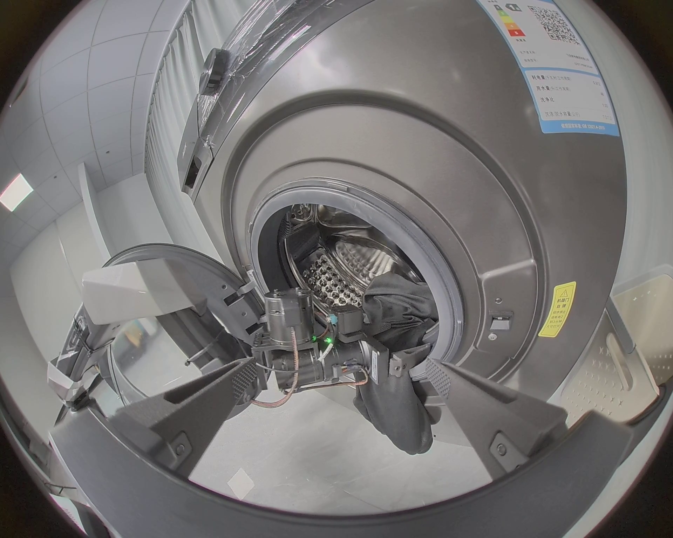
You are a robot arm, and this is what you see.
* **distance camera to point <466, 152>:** 8.0 cm
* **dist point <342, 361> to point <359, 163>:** 22.2 cm
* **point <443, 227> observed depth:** 11.7 cm
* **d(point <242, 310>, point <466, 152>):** 39.3 cm
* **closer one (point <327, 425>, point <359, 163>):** point <359, 163>
